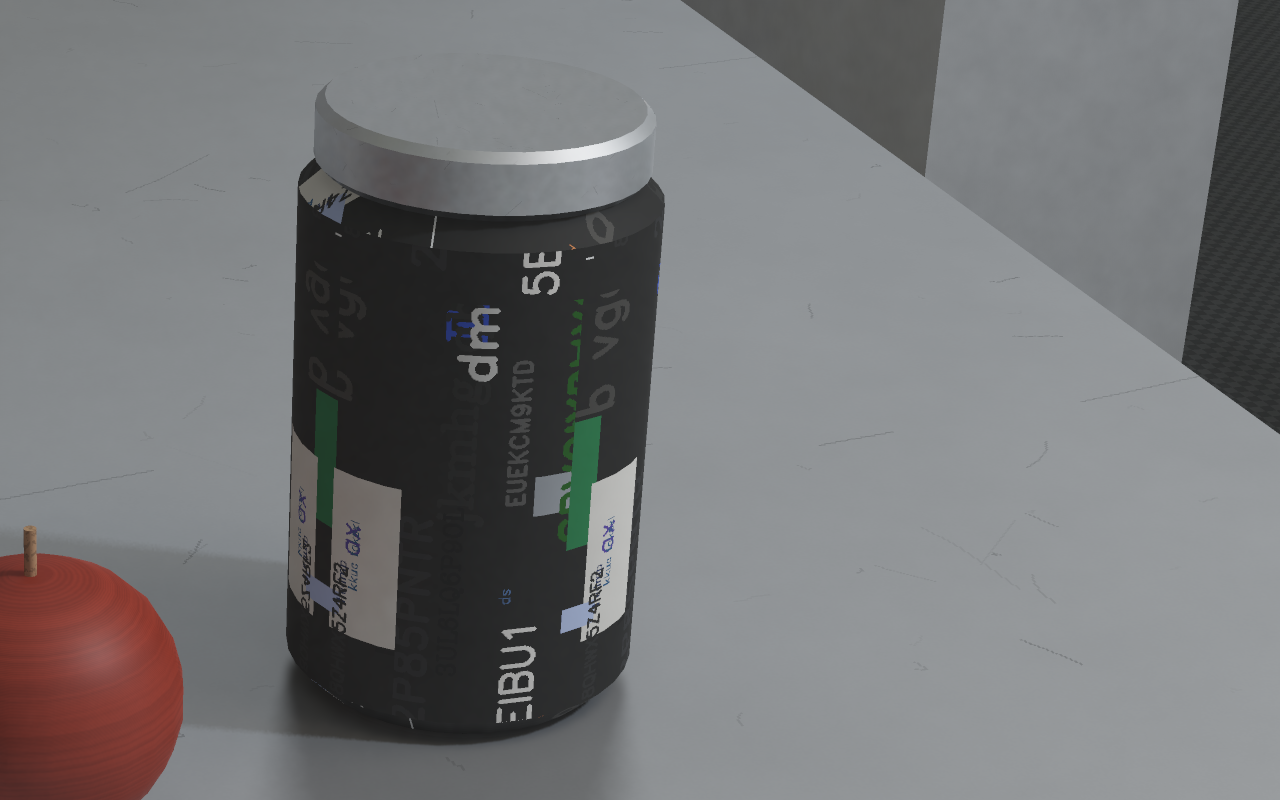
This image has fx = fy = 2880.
[INFO] the jar at pixel [471, 388] camera range (mm): 599
[INFO] the spot at pixel [18, 662] z-depth (mm): 556
[INFO] distance from camera to the spot at pixel [288, 291] (mm): 876
[INFO] camera-nearest of the spot at pixel [622, 796] and the spot at pixel [641, 567]: spot at pixel [622, 796]
[INFO] the spot at pixel [614, 674] camera range (mm): 652
[INFO] true distance the spot at pixel [288, 291] to the spot at pixel [641, 567] (mm): 203
[INFO] estimated depth of the spot at pixel [614, 597] (mm): 642
[INFO] lens-to-spot at pixel [325, 518] distance (mm): 626
